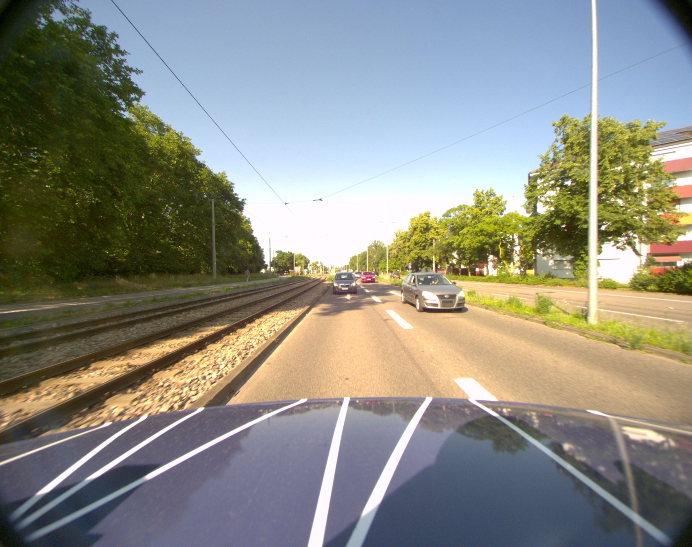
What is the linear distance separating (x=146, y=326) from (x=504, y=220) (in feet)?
106

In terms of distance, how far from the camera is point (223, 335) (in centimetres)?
554

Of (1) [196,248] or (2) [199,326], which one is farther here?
(1) [196,248]

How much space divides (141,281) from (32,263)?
510 cm

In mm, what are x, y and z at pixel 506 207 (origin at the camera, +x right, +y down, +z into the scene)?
(19939, -8605, 30508)

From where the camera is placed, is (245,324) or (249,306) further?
(249,306)

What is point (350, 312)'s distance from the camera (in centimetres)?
934

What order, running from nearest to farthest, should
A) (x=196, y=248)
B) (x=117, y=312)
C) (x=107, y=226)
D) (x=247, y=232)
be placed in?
(x=117, y=312)
(x=107, y=226)
(x=196, y=248)
(x=247, y=232)

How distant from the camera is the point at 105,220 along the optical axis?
16.9 m

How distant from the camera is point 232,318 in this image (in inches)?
349

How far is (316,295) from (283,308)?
18.8 ft

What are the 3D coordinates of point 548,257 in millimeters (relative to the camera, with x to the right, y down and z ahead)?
(25642, -2426, 31025)

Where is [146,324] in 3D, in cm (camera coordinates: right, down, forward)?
(-592, 142, 716)

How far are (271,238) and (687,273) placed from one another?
192 ft

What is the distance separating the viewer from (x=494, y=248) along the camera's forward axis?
104ft

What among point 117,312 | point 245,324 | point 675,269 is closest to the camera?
point 245,324

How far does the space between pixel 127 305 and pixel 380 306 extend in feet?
34.2

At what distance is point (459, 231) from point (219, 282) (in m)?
34.3

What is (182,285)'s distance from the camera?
66.6 ft

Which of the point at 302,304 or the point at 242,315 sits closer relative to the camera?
the point at 242,315

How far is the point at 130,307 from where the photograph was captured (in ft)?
32.5

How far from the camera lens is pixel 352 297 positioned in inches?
602

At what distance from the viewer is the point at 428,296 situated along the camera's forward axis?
951 cm
